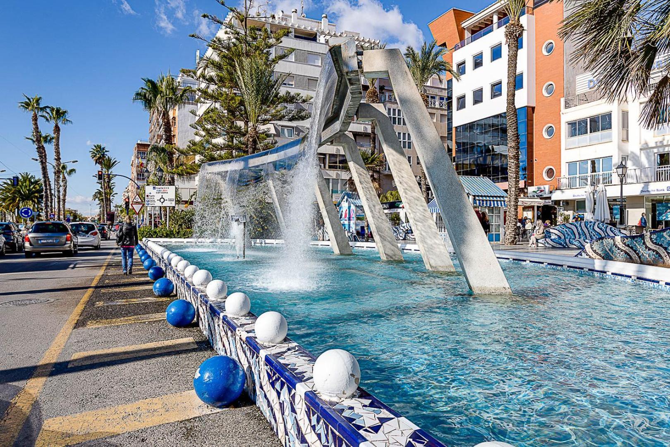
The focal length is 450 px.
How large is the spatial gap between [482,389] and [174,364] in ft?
9.52

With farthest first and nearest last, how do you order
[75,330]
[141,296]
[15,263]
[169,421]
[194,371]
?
[15,263], [141,296], [75,330], [194,371], [169,421]

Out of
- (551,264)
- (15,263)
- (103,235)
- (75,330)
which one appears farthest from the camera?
(103,235)

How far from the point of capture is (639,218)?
30.1 metres

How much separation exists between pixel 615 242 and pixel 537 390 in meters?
9.40

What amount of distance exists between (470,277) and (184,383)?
4.89 m

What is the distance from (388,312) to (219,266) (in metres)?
7.49

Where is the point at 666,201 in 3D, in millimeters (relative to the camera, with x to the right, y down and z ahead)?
(21392, -1430, 28797)

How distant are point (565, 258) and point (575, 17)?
5.66m

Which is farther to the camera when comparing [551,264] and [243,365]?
[551,264]

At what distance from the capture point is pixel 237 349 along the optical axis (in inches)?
153

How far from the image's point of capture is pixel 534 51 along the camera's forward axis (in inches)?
1468

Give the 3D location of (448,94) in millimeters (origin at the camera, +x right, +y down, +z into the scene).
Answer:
(14284, -16321, 56281)

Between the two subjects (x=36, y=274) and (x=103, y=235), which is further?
(x=103, y=235)

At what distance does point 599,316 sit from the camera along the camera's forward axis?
5.87m

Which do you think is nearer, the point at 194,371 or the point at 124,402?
the point at 124,402

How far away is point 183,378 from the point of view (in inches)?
158

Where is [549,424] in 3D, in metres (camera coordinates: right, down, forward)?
(1.35, 1.27, 2.80)

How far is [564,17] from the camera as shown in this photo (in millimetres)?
34062

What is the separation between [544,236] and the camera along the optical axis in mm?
20875

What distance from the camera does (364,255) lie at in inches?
610

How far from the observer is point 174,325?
5977 millimetres

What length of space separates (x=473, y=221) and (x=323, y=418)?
18.5ft
